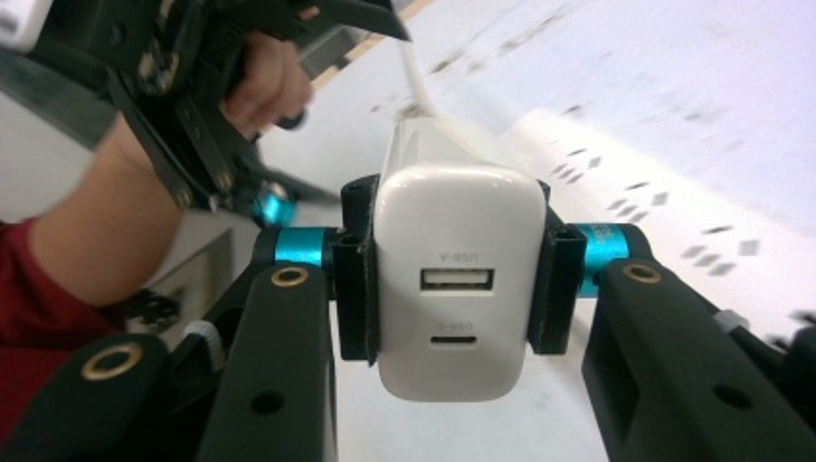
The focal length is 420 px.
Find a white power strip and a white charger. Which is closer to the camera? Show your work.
White power strip: at (738, 255), depth ≈ 17.1 cm
White charger: at (460, 206), depth ≈ 8.2 cm
Depths: 8.2 < 17.1
Closer: white charger
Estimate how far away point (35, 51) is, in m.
0.155
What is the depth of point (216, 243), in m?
1.844
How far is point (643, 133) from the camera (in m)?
0.260
